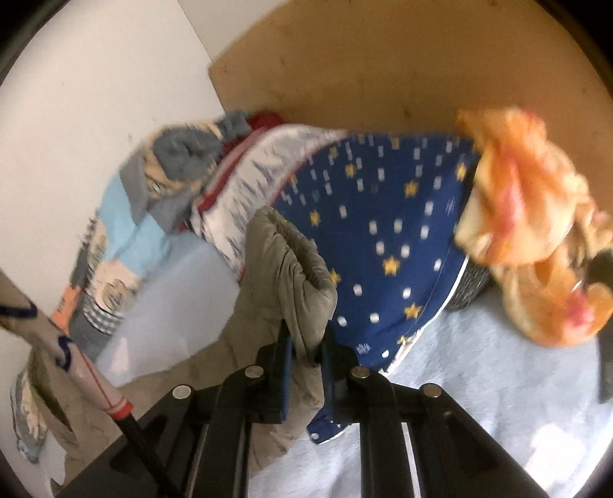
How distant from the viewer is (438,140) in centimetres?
21.9

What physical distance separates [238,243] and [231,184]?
14.0 centimetres

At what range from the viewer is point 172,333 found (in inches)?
14.26

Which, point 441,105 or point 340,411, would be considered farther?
point 441,105

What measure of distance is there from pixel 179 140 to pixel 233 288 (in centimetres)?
31.5

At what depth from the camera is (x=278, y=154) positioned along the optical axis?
38.3 cm

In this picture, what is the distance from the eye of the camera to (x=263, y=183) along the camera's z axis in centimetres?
36.9

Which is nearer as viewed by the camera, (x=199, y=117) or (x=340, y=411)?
(x=340, y=411)

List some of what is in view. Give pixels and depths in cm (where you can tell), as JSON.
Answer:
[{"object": "wooden headboard", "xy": [402, 61]}, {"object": "orange cloth", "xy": [529, 230]}, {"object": "navy star-print pillow", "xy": [383, 238], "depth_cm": 20.4}]

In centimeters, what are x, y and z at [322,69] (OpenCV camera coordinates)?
(4.1, -39.3, 35.2)

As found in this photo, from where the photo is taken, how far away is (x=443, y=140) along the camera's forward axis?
216 millimetres

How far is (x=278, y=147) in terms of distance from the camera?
0.399m

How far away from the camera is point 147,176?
0.384m

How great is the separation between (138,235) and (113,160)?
54.7cm

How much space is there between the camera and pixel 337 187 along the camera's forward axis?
0.253m

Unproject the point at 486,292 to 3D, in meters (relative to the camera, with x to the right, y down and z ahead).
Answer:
(0.190, 0.029, 0.187)

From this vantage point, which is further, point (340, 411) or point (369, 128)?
point (369, 128)

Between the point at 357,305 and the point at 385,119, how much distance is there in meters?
0.348
